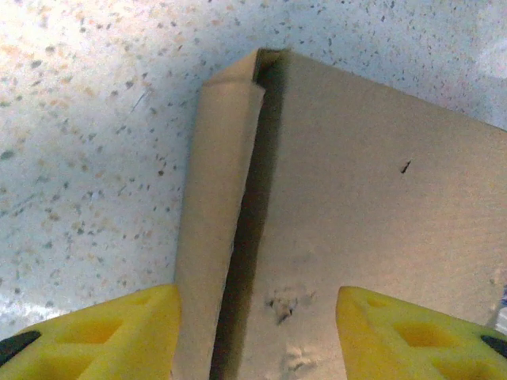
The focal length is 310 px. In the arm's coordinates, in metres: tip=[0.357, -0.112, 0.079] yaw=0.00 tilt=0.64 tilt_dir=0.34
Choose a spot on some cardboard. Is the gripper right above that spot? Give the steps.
Cardboard: at (374, 190)
Spot straight below the gripper: (202, 254)
Error right in the picture ~ 0.070 m
Error up in the picture ~ 0.021 m
Picture right, in the arm's axes = (cos(yaw), sin(yaw)) = (cos(0.00), sin(0.00)) = (1.000, 0.000)
Picture up, in the arm's axes = (-sin(yaw), cos(yaw)) = (0.000, 1.000)
Move = error right * picture right + error up * picture up = 0.070 * (1.000, 0.000) + 0.021 * (0.000, 1.000) = (0.070, 0.021) m
Target = tip + move = (0.357, -0.112) + (0.070, 0.021) = (0.427, -0.091) m
Length of the move = sqrt(0.070**2 + 0.021**2) = 0.073 m
Lined up (within 0.02 m)? 0.073 >= 0.02, so no
